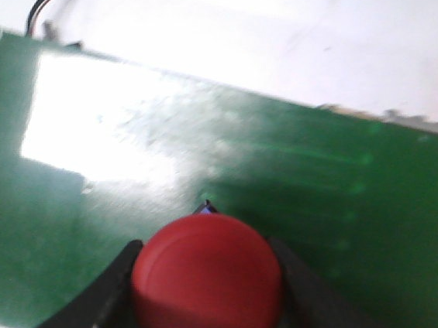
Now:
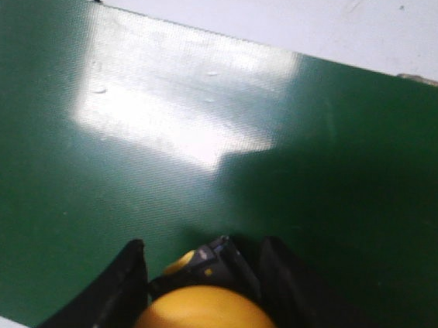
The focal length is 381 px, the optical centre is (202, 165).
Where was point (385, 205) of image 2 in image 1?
[319, 202]
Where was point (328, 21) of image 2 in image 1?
[271, 60]
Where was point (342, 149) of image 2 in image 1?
[285, 162]
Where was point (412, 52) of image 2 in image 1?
[336, 84]
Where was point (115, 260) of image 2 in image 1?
on the gripper
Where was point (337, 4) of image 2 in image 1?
[278, 47]
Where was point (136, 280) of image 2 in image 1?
on the gripper
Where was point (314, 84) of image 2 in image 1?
[262, 114]
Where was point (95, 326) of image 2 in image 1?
on the gripper
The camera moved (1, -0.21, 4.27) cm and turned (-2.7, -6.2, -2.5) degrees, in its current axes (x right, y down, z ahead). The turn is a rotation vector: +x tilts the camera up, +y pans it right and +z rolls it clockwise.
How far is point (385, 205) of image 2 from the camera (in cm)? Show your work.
In image 1: (319, 202)
Lens distortion: small
Corrected for the turn = (319, 202) rotated by (2.7, 6.2, 2.5) degrees = (364, 191)
Shift in x = 364 − 385 = -21 px
Pixels from centre = 364 − 202 = 162 px
Depth = (focal length × move right − pixels from centre × move ahead) / shift = (381 × 1 − 162 × 4.27) / (-21) = (381 − 691.74) / (-21) = -310.74 / (-21) = 14.8 cm
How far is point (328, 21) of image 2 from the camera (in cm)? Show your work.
In image 1: (271, 60)
Lens distortion: small
Corrected for the turn = (271, 60) rotated by (2.7, 6.2, 2.5) degrees = (321, 41)
Shift in y = 41 − 21 = 20 px
Pixels from centre = 41 − 165 = -124 px
Depth = (focal length × move down − pixels from centre × move ahead) / shift = (381 × (-0.21) − (-124) × 4.27) / 20 = (-80.01 − (-529.48)) / 20 = 449.47 / 20 = 22.5 cm
